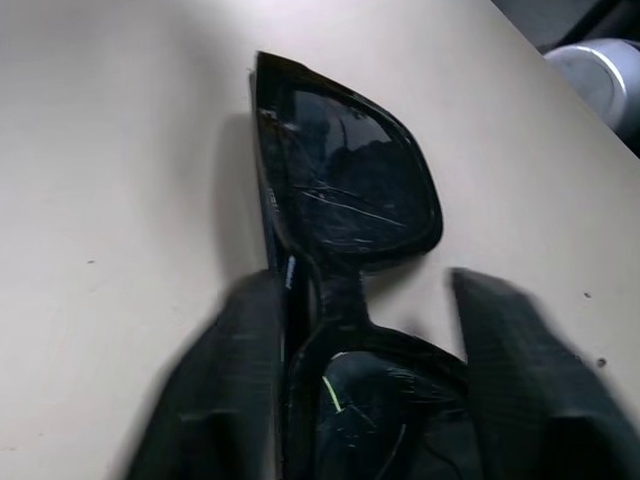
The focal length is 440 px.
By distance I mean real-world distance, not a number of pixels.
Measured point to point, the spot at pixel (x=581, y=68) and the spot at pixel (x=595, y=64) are 1.1 centimeters apart.
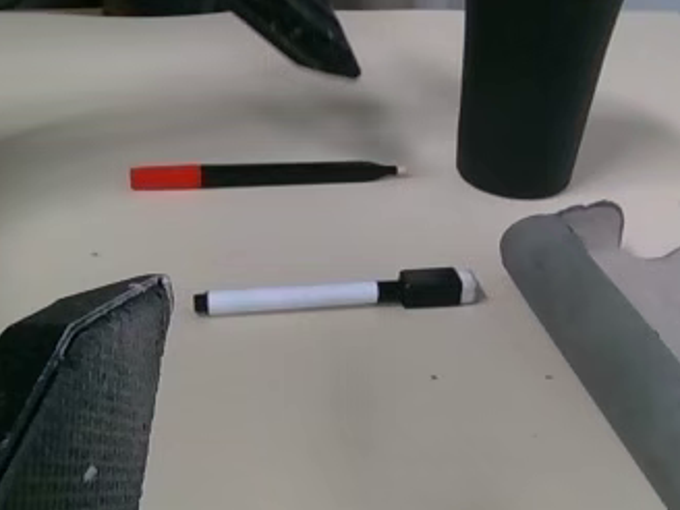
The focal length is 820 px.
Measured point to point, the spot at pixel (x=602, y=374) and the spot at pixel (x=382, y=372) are 7.5 centimeters apart.
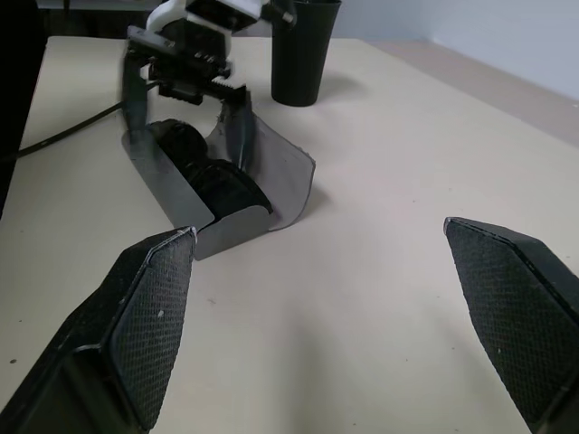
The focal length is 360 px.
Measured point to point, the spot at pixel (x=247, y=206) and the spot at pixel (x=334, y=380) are 11.6 centimeters apart.
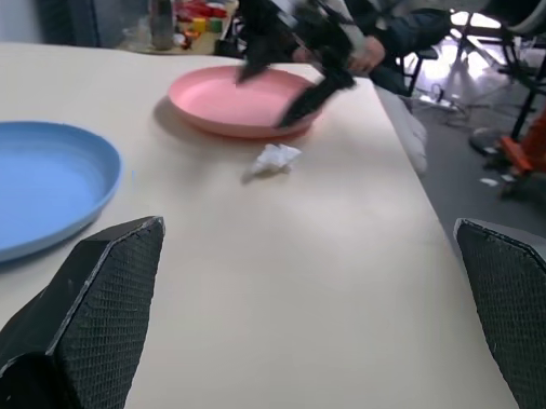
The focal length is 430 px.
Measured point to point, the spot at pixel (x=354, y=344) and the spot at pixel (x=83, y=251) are 21.5 centimeters apart.
